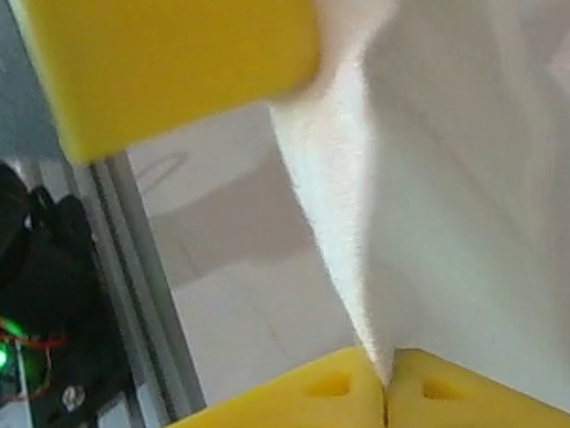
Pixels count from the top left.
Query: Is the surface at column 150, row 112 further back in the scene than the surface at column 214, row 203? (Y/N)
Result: N.
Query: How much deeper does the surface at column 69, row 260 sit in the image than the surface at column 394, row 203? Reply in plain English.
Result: My estimate is 438 millimetres.
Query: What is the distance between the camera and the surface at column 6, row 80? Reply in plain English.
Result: Somewhere near 108 millimetres.
